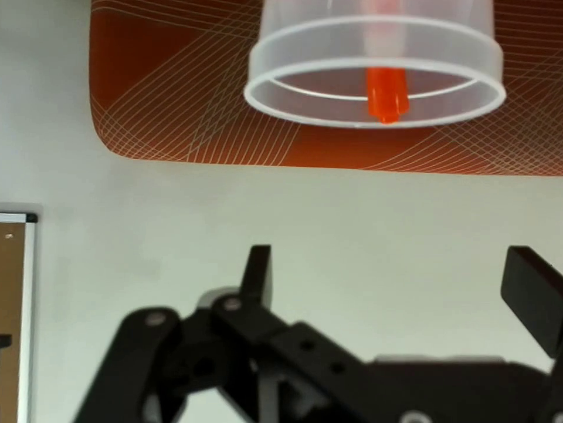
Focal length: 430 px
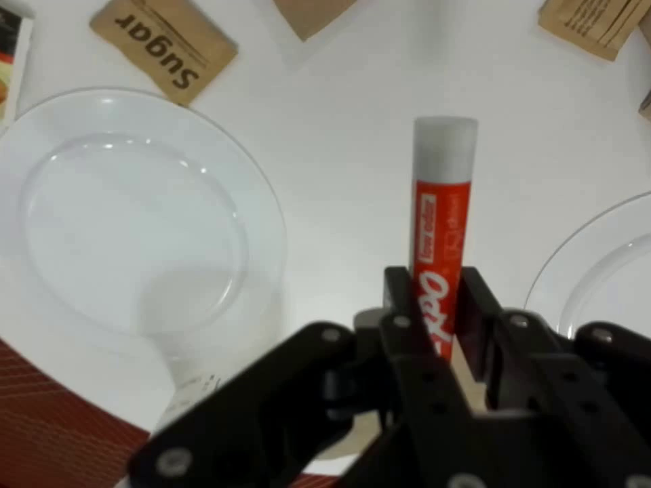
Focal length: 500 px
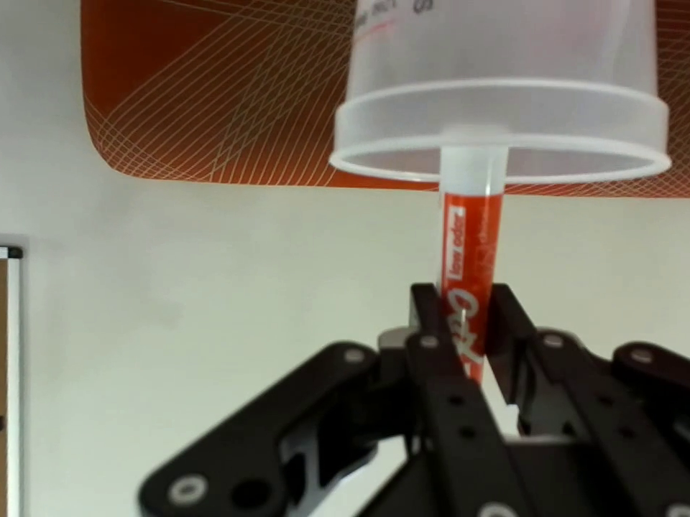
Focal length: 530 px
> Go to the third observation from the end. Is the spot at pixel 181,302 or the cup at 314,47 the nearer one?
the cup at 314,47
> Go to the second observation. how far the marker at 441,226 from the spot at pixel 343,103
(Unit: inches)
around 6 inches
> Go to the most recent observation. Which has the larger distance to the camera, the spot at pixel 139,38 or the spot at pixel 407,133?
the spot at pixel 139,38
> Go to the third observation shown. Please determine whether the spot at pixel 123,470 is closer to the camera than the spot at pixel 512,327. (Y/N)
N
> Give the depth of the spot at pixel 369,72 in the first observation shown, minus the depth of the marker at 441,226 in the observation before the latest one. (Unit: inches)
1 inch
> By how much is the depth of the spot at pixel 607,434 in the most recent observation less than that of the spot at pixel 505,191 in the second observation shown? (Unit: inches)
8 inches
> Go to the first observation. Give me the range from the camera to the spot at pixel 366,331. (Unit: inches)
around 41 inches
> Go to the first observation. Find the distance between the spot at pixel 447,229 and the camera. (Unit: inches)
around 41 inches
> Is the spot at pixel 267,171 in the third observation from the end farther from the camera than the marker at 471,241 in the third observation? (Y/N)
Y
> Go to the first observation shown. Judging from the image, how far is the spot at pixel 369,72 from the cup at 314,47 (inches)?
around 2 inches
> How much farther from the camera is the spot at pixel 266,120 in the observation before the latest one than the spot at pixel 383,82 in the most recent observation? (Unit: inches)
6 inches
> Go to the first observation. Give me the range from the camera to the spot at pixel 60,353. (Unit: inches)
around 41 inches
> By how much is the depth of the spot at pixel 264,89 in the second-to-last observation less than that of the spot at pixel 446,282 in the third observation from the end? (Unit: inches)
31 inches
